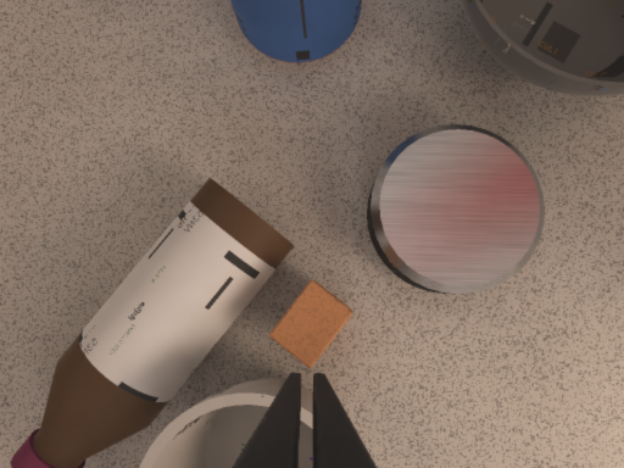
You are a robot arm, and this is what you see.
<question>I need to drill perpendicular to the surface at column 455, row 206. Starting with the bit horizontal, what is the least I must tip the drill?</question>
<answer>~90 deg.</answer>
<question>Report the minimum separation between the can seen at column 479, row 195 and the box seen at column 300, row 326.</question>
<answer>~30 mm.</answer>
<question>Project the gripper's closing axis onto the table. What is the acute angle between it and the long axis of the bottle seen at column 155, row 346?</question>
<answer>~52 deg.</answer>
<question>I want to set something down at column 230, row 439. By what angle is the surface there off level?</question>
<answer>~0 deg.</answer>
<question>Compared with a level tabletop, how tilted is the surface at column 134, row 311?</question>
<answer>~15 deg.</answer>
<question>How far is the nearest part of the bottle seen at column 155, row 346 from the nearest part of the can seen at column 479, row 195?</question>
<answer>~40 mm.</answer>
